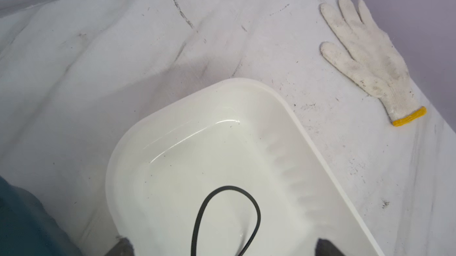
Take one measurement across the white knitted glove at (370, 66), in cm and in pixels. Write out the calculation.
Physical size: about 21.1 cm
Edge pixels: (325, 3), (410, 121)
Apparent size = sqrt((410 - 325)^2 + (121 - 3)^2) = 145 px
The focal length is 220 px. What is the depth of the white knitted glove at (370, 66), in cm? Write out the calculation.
Distance = focal length * physical size / apparent size = 220 * 21.1 / 145 = 32.0 cm
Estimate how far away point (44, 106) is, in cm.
21.0
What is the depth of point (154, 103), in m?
0.24
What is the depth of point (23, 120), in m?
0.20
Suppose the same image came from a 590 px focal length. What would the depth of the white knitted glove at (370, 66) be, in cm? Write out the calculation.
Distance = focal length * physical size / apparent size = 590 * 21.1 / 145 = 85.9 cm
